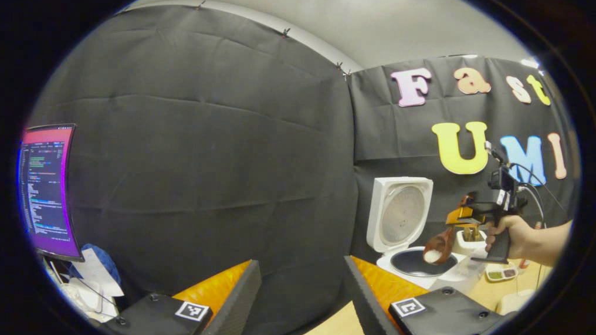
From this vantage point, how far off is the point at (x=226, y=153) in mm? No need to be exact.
Approx. 658mm

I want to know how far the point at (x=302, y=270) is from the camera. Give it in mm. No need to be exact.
Approx. 878mm

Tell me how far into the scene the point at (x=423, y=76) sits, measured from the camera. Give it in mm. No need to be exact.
Approx. 959mm

